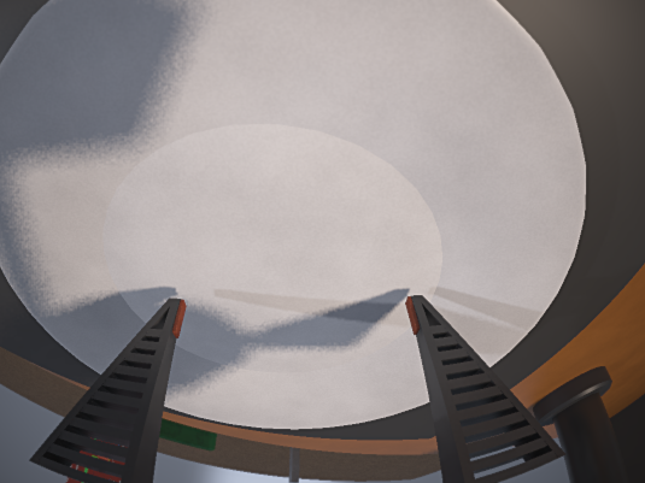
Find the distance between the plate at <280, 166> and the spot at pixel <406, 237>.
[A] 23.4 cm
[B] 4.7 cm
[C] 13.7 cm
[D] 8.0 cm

B

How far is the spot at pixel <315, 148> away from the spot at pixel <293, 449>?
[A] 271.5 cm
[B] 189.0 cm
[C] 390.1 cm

A

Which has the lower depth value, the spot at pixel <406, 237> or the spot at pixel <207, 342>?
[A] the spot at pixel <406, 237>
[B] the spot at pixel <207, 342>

A

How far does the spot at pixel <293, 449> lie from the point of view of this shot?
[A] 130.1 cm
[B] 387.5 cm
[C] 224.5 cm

C

